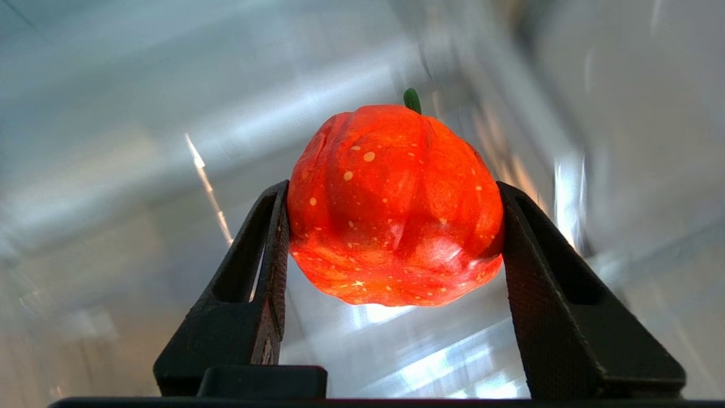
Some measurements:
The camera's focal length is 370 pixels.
depth reading for the spot at (566, 368):
7.2 centimetres
farther from lens, the spot at (342, 107) or the spot at (386, 273):
the spot at (342, 107)
depth reading for the spot at (374, 277):
11.1 centimetres
range to the spot at (354, 99):
36.5 centimetres
depth of the spot at (342, 268):
11.0 centimetres
